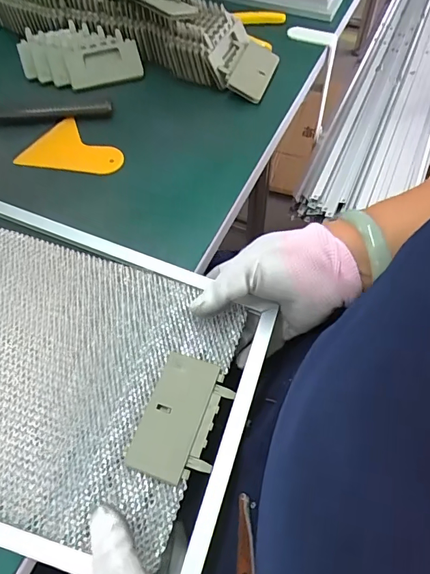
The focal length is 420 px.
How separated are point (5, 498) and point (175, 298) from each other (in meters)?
0.180

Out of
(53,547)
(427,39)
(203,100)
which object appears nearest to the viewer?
(53,547)

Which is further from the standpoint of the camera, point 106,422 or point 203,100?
point 203,100

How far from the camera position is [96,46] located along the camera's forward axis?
1.598 ft

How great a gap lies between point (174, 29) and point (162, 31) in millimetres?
16

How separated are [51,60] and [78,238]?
0.250 meters

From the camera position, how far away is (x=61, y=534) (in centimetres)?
26.3

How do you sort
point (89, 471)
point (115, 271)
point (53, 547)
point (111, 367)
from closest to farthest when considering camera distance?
point (53, 547), point (89, 471), point (111, 367), point (115, 271)

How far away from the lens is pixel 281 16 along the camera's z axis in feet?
1.801

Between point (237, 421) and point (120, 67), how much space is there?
16.76 inches

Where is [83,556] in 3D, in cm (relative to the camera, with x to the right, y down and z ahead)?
(-7.9, 16.2, 25.3)

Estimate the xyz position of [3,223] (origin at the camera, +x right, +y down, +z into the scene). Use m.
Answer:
(-0.193, -0.058, 0.384)

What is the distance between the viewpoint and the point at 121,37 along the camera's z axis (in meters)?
0.490

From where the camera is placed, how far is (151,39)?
19.07 inches

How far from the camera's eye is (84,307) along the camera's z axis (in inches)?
13.64

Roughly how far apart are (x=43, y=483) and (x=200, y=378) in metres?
0.125

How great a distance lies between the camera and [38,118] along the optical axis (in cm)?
47.2

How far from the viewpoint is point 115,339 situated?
1.096 feet

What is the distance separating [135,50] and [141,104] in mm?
61

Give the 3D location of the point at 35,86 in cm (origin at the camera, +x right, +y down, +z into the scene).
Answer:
(-22.3, -24.9, 52.1)

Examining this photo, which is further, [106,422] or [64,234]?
[64,234]

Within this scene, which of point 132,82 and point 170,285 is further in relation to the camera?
point 132,82

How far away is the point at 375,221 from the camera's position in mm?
302
